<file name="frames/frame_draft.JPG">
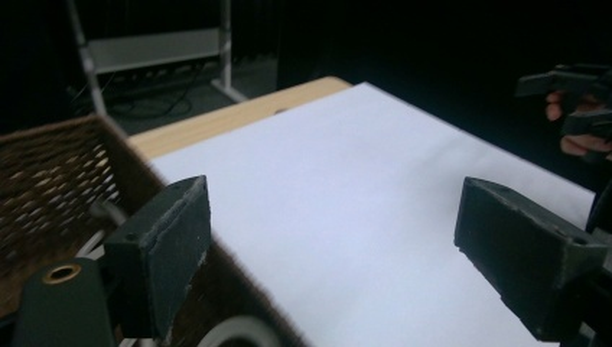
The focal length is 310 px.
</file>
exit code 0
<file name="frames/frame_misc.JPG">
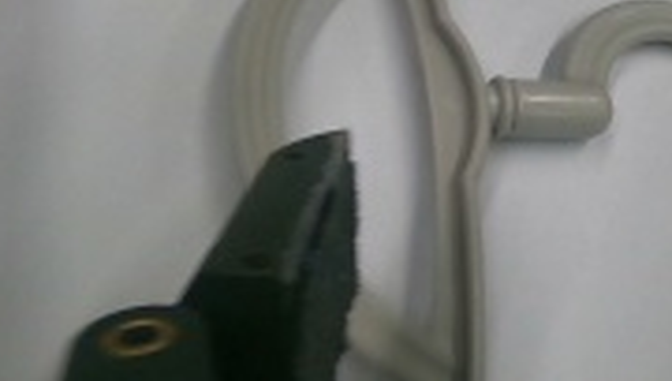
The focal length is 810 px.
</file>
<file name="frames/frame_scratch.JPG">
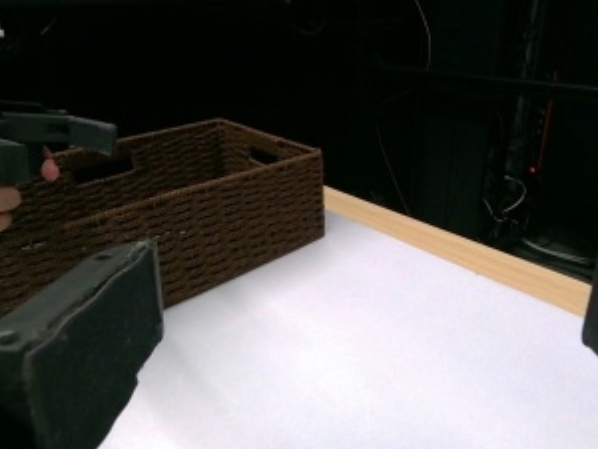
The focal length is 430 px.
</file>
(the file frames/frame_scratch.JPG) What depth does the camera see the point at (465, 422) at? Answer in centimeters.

31.7 cm

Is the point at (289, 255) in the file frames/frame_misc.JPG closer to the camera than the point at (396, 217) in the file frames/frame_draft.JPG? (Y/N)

Y

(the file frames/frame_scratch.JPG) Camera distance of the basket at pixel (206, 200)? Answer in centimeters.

46.0 cm

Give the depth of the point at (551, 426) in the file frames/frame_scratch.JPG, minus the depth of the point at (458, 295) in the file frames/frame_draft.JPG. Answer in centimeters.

-4.9 cm

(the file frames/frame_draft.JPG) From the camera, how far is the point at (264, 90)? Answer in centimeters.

227.4 cm

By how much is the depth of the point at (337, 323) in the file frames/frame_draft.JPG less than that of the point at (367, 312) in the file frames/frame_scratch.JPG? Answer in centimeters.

13.2 cm

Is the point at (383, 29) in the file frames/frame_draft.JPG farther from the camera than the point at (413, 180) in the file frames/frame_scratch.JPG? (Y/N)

N

